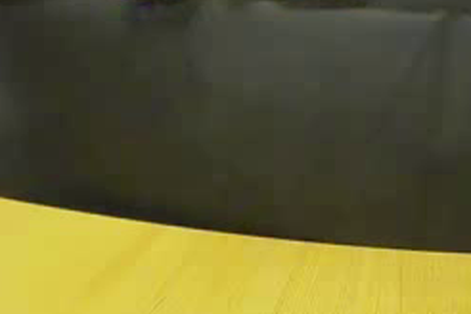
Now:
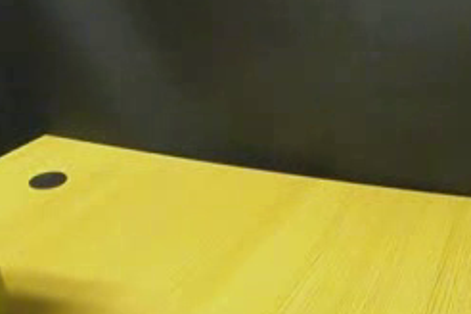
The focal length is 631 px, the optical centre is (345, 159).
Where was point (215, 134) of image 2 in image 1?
[70, 182]
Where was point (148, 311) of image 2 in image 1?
out of view
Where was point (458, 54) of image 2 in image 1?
[293, 105]
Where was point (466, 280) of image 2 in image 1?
out of view
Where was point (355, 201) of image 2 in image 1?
[198, 247]
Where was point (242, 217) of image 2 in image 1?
[91, 263]
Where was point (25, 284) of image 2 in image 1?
out of view
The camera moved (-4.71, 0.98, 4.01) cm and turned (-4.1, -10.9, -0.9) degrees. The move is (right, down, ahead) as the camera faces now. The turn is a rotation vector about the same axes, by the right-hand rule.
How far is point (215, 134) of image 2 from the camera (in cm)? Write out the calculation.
In image 1: (70, 182)
Lens distortion: too large to triangulate
Depth by eye ≈ 86.4 cm
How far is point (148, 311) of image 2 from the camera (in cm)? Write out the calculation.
In image 1: out of view, so can't triangulate
Depth by eye ≈ 52.2 cm
